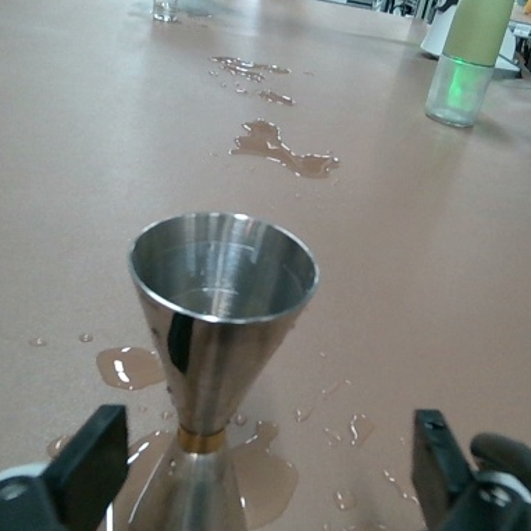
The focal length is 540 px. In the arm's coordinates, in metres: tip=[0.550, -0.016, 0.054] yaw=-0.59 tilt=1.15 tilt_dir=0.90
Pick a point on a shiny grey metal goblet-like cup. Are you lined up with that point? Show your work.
Shiny grey metal goblet-like cup: pixel (224, 282)
Where the gripper would land, going straight down: (270, 440)
Gap right in the picture ~ -0.019 m
Gap up in the picture ~ 0.016 m
Picture right, in the arm's axes = (cos(yaw), sin(yaw)) = (cos(-0.59), sin(-0.59)) = (0.831, -0.556)
Picture up, in the arm's axes = (-sin(yaw), cos(yaw)) = (0.556, 0.831)
Move = gap right * picture right + gap up * picture up = -0.019 * (0.831, -0.556) + 0.016 * (0.556, 0.831) = (-0.007, 0.024) m
Goal = tip + move = (0.550, -0.016) + (-0.007, 0.024) = (0.543, 0.008) m
Distance to move = sqrt((-0.007)**2 + 0.024**2) = 0.025 m
Lined up (within 0.02 m)? 0.025 >= 0.02, so no
